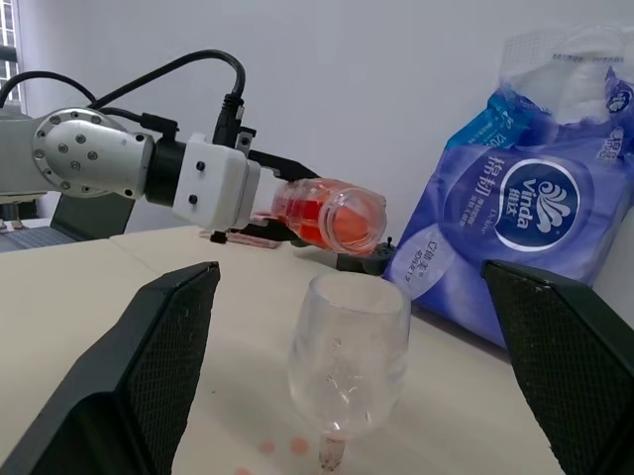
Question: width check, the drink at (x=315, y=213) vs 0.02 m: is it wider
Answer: yes

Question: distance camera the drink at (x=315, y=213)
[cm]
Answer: 25.6

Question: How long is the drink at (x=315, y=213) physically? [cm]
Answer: 8.5

